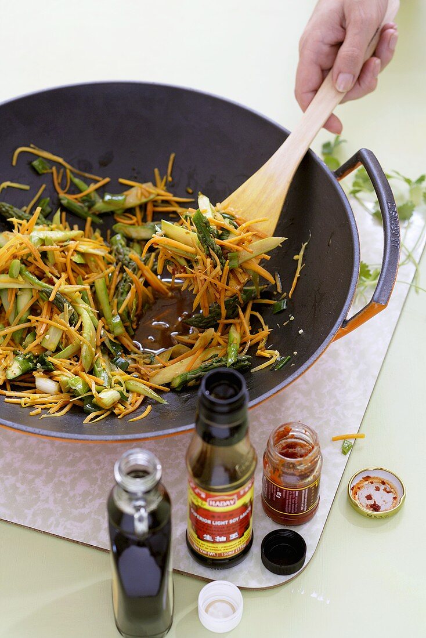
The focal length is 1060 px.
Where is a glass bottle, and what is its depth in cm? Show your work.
Position in the image: (221, 473)
Endpoints: (217, 567), (224, 368)
Apparent size = √((224 - 217)² + (567 - 368)²) = 199 px
Actual size ≈ 14.4 cm
Depth = focal length · actual size / apparent size = 1060 · 14.4 / 199 = 76.7 cm
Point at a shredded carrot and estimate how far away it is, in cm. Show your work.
Position in the image: (50, 158)
Endpoints: (17, 148), (101, 178)
Apparent size = √((101 - 17)² + (178 - 148)²) = 89 px
Actual size ≈ 9.0 cm
Depth = focal length · actual size / apparent size = 1060 · 9.0 / 89 = 107.2 cm
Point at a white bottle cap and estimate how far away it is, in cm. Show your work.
Position in the image: (220, 606)
Endpoints: (220, 580), (220, 633)
Apparent size = 633 - 580 = 53 px
Actual size ≈ 4.0 cm
Depth = focal length · actual size / apparent size = 1060 · 4.0 / 53 = 80.0 cm
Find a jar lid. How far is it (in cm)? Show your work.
Position in the image: (376, 492)
Endpoints: (347, 486), (404, 499)
Apparent size = √((404 - 347)² + (499 - 486)²) = 58 px
Actual size ≈ 4.9 cm
Depth = focal length · actual size / apparent size = 1060 · 4.9 / 58 = 89.6 cm
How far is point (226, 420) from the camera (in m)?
0.724
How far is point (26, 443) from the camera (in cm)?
91.6
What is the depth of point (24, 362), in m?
0.915
